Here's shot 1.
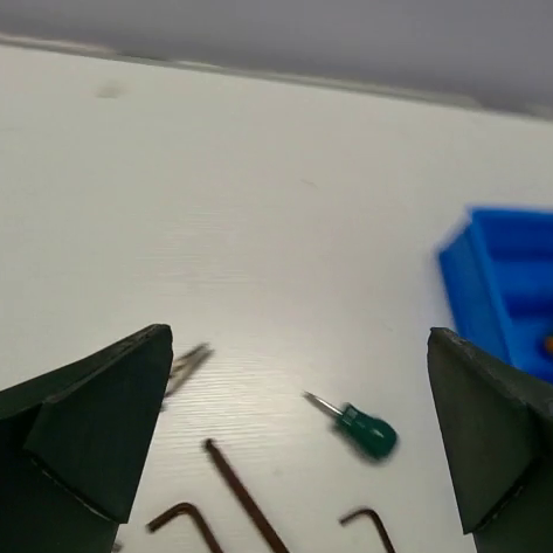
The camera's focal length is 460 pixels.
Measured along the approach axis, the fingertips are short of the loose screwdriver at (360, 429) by 82 millimeters.
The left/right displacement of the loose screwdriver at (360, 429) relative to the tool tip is 47 millimeters to the right.
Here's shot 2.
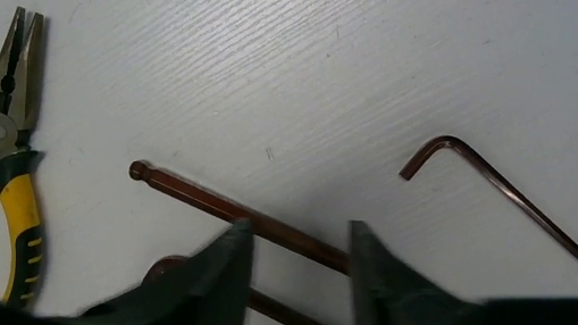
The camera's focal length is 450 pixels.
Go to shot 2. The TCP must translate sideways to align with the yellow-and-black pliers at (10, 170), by 145 millimeters to the left.
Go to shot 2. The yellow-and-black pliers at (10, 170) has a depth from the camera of 216 millimeters.
